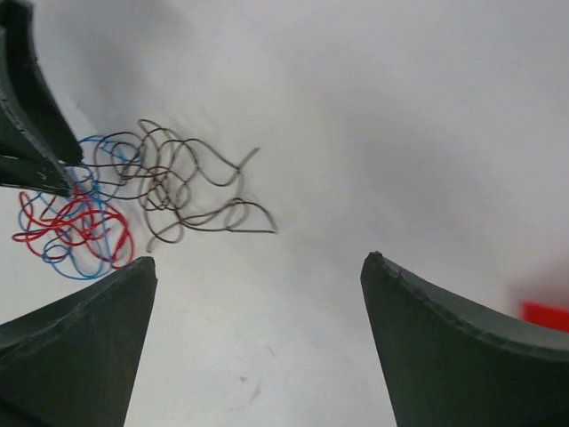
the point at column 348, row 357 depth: 30.4 centimetres.
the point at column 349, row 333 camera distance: 30.5 centimetres.
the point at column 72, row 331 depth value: 8.1 centimetres.
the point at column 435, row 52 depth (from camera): 30.0 centimetres.
